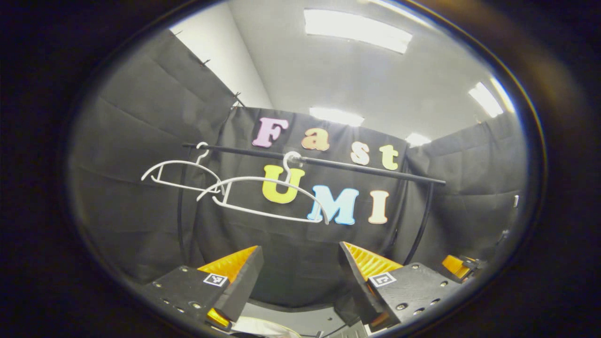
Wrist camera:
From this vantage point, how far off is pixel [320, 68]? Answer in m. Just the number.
1.950
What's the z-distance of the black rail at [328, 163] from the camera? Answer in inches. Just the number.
15.5
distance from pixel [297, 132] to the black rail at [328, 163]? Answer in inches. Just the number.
40.2
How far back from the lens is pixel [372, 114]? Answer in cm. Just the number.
262.5
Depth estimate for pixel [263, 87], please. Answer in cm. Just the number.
251.9
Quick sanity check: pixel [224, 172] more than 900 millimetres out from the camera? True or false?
true
